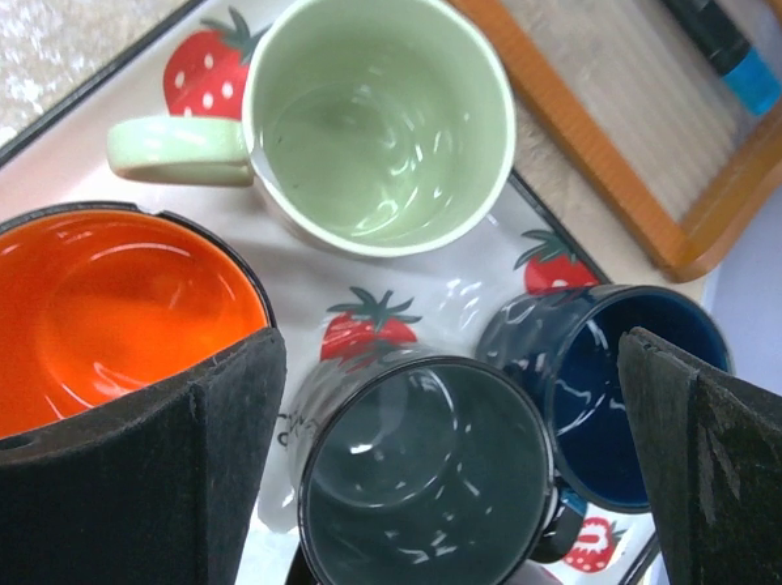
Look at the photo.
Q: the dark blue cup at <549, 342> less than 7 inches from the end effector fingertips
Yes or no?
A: Yes
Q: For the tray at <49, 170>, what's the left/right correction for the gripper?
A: Maybe 15.5 centimetres left.
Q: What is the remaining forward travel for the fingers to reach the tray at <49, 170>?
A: Roughly 8.6 centimetres.
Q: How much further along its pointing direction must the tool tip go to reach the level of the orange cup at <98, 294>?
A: It's 5.3 centimetres.
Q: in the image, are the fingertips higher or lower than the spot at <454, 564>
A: In the image, the fingertips appear higher than the spot at <454, 564>.
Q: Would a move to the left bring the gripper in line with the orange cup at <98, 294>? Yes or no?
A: Yes
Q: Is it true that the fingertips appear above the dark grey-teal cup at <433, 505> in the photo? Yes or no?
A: Yes.
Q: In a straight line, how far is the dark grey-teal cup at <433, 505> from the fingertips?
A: About 13.5 centimetres from the dark grey-teal cup at <433, 505>.
